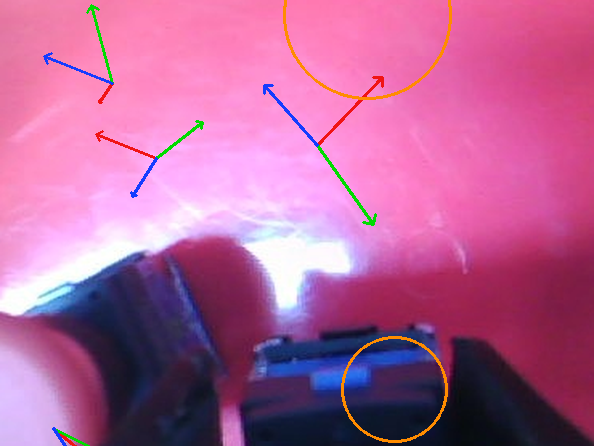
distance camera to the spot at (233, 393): 18.7 cm
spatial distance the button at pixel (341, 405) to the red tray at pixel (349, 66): 10.1 cm
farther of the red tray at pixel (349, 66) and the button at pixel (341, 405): the red tray
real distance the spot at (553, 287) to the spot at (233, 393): 7.7 cm
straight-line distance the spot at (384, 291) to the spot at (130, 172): 6.7 cm
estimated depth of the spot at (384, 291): 18.3 cm
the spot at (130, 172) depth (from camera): 19.1 cm
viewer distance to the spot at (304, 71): 18.5 cm
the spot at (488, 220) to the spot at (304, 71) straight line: 5.5 cm
